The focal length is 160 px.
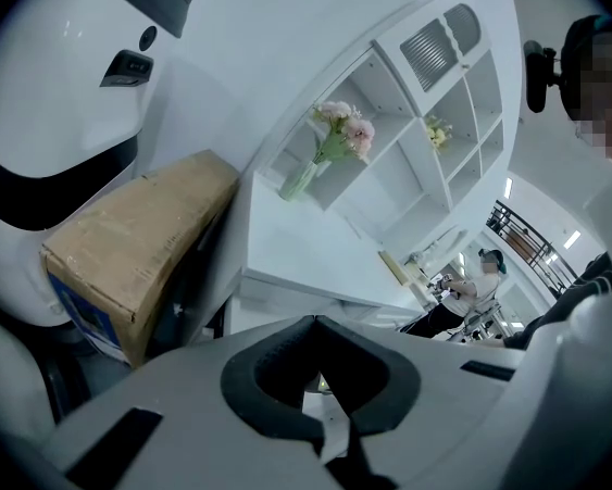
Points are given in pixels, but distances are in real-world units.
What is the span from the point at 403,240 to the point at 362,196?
0.471 meters

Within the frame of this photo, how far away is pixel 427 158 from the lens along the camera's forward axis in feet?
1.992

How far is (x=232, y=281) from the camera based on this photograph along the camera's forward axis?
0.238 m

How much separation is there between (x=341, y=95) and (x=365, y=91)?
10.4 centimetres

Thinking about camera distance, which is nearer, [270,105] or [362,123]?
[362,123]

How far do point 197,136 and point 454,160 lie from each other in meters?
1.263

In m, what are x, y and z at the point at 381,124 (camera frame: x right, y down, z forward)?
(0.307, -0.501, 0.543)

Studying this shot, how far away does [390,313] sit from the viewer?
21.30 inches

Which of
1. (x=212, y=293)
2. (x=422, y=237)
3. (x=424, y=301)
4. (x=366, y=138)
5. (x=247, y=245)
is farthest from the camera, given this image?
(x=424, y=301)

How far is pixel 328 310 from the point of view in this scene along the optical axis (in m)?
0.508

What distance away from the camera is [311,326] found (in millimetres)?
100

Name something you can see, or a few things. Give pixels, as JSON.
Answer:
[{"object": "person", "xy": [476, 281]}]

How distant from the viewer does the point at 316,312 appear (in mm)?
496

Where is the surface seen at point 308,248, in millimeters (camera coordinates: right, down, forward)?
(5, 7, 349)

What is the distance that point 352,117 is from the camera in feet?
1.138

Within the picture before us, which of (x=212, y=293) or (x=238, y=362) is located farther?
(x=212, y=293)

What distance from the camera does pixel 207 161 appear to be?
0.493 metres

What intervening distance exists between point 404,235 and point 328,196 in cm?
76.7
